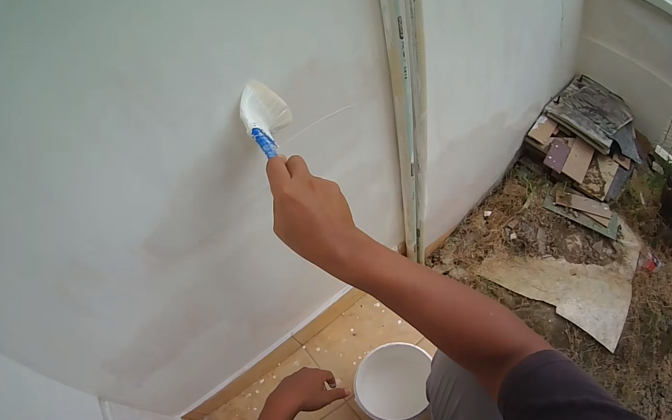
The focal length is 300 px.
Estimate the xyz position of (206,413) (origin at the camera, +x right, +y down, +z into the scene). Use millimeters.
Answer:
(-406, 626, 710)

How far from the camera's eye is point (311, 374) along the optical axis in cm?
42.3

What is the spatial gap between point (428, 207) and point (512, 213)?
585mm

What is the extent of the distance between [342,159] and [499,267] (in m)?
0.787

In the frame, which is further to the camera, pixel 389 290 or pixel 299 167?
pixel 299 167

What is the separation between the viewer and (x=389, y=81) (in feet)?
1.692

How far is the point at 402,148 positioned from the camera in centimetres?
62.3

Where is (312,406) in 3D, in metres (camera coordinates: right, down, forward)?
(-0.034, 0.288, 0.372)

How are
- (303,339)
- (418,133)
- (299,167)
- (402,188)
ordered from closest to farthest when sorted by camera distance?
(299,167), (418,133), (402,188), (303,339)

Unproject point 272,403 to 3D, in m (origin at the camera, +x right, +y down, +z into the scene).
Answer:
(-0.090, 0.271, 0.350)

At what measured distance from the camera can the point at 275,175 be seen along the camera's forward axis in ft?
0.985

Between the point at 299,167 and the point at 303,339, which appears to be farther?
the point at 303,339

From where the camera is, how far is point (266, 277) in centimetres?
59.9

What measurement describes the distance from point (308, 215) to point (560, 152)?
1.474 meters

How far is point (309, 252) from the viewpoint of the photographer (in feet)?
0.984

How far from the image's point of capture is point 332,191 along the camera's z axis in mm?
315

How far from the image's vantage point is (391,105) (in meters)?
0.553

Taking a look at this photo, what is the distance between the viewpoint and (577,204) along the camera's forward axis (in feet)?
3.409

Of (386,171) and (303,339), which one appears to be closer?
(386,171)

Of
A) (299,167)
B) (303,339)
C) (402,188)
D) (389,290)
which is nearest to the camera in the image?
(389,290)

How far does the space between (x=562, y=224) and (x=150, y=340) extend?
1.472 metres

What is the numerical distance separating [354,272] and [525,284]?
0.907 m

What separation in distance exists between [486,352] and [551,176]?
4.363ft
